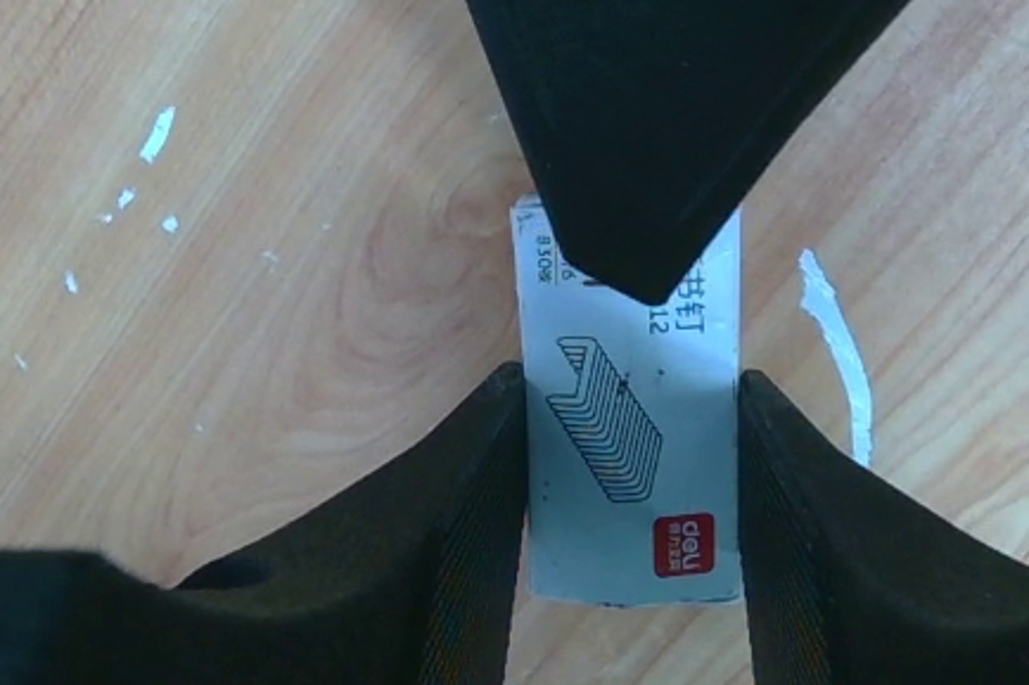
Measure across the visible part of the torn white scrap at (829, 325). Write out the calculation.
Physical span ≈ 3.3 cm
Edge pixels: (803, 249), (874, 455)
Apparent span = √((874 - 803)² + (455 - 249)²) = 218 px
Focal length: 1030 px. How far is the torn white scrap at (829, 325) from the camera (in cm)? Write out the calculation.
Distance = focal length · physical span / apparent span = 1030 · 3.3 / 218 = 15.6 cm
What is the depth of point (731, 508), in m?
0.137
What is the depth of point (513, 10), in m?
0.093
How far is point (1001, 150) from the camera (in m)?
0.149
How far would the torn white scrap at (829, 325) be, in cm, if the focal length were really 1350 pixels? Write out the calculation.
Distance = focal length · physical span / apparent span = 1350 · 3.3 / 218 = 20.4 cm
